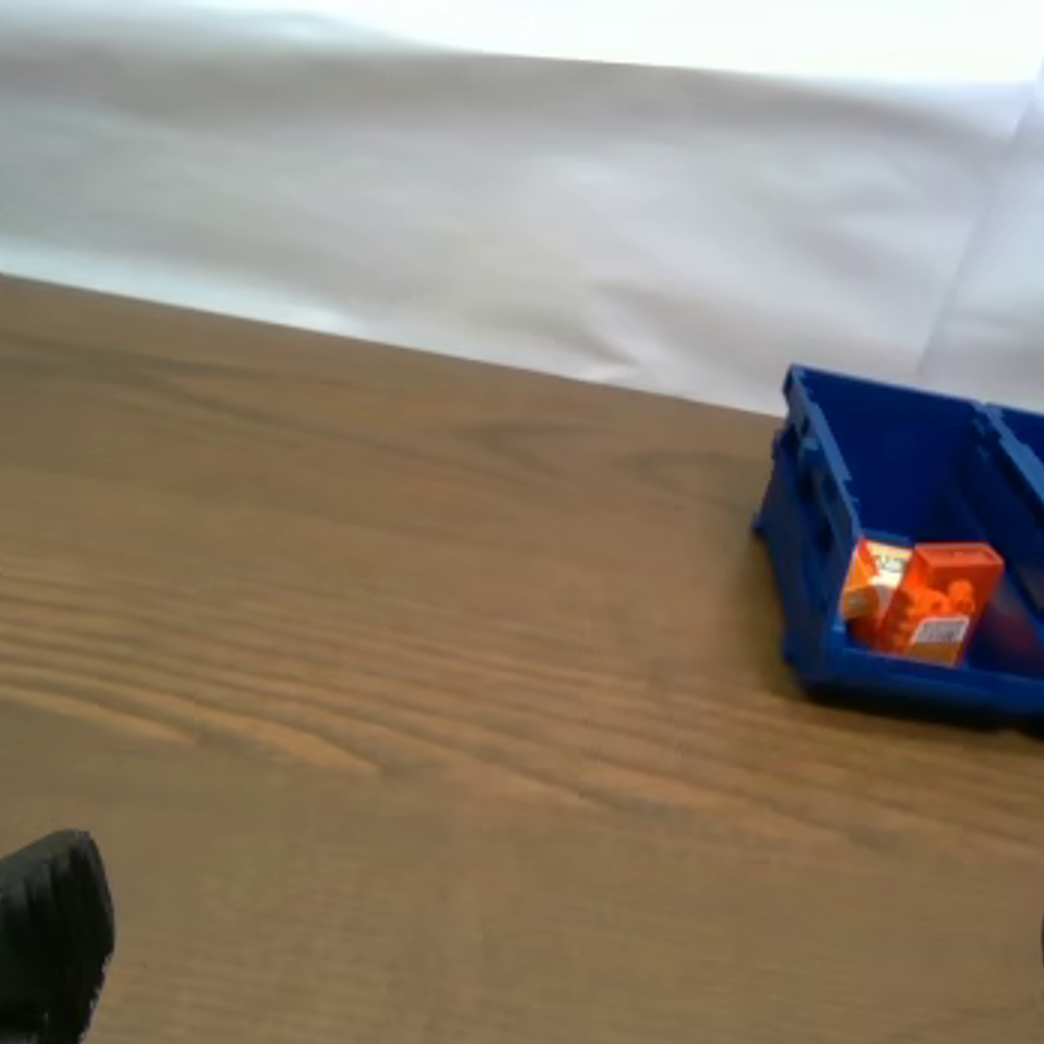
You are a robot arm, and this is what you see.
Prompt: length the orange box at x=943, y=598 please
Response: 5.0 centimetres

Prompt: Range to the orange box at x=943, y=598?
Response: 38.0 centimetres

